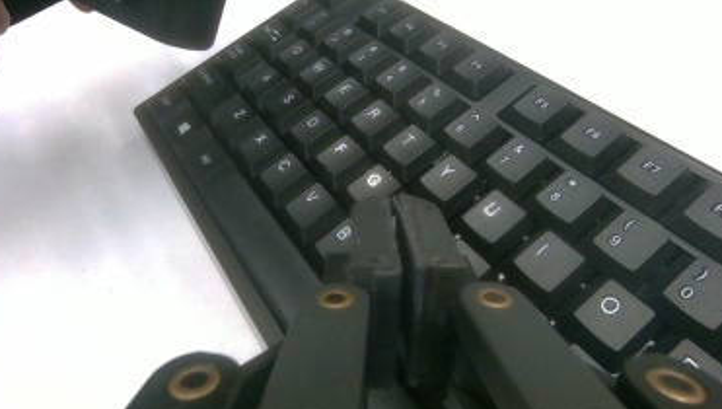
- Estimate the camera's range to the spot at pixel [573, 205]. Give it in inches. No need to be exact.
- Maybe 5 inches.
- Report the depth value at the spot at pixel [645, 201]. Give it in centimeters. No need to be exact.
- 12 centimeters.
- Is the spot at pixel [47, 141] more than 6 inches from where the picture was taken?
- yes
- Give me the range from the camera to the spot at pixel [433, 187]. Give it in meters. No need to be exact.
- It's 0.13 meters away.
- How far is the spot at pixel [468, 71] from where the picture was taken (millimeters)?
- The camera is 154 millimeters from the spot at pixel [468, 71].
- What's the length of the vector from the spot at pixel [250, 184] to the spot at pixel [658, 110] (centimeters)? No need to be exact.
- approx 15 centimeters
